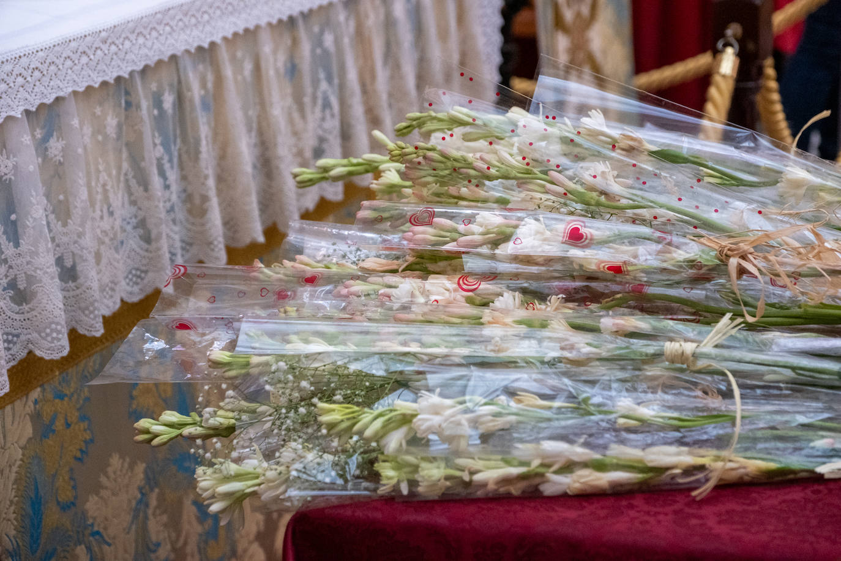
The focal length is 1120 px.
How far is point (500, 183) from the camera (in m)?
1.394
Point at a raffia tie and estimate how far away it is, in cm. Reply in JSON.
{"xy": [691, 362], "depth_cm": 116.8}
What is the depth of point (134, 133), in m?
2.150
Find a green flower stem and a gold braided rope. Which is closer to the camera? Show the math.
Green flower stem: pixel (709, 166), depth ≈ 136.7 cm
Gold braided rope: pixel (719, 95), depth ≈ 208.3 cm
Depths: 136.7 < 208.3
Answer: green flower stem
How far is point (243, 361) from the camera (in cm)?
116.4
